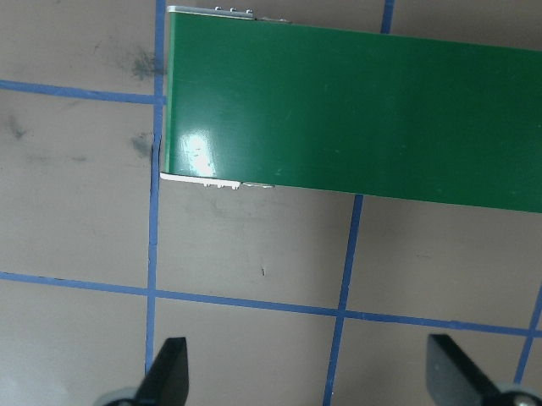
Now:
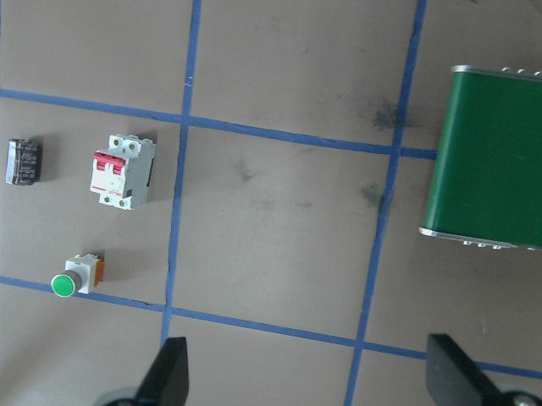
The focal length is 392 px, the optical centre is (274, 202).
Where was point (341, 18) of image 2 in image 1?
out of view
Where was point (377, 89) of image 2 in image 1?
[132, 38]
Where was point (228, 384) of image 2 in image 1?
[34, 340]
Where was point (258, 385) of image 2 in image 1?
[63, 339]
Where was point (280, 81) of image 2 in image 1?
[37, 34]
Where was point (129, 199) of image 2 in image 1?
out of view
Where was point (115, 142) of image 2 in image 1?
out of view
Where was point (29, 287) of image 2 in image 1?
out of view
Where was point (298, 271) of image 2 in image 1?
[83, 225]
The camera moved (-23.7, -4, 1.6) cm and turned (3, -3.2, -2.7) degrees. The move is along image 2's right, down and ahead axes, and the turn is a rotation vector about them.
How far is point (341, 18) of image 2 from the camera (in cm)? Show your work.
Same point in image 1: out of view, so can't triangulate
Depth ≈ 42.3 cm
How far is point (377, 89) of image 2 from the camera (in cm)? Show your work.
Same point in image 1: (132, 38)
Lens distortion: small
Corrected for the turn = (132, 38) rotated by (-3, 3.2, 2.7) degrees = (166, 59)
Shift in x = 166 − 377 = -211 px
Pixels from centre = 166 − 274 = -108 px
Depth = (focal length × move right − pixels from centre × move ahead) / shift = (392 × (-23.7) − (-108) × 1.6) / (-211) = (-9290.4 − (-172.8)) / (-211) = -9117.6 / (-211) = 43.2 cm
